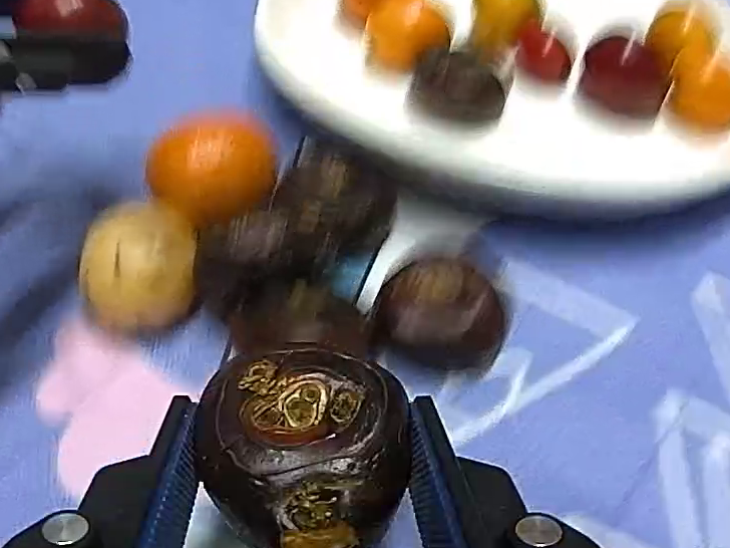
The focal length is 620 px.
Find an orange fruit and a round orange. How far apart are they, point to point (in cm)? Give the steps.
Orange fruit: at (214, 165), depth ≈ 19.8 cm
Round orange: at (710, 91), depth ≈ 20.7 cm
Gap across the image ≈ 19.9 cm
Depth gap = 20.7 - 19.8 = 0.9 cm
Distance = sqrt(gap across the image^2 + depth gap^2) = sqrt(19.9^2 + 0.9^2) = 19.9 cm
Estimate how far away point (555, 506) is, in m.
0.145
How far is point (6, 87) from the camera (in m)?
0.143
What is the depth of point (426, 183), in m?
0.224
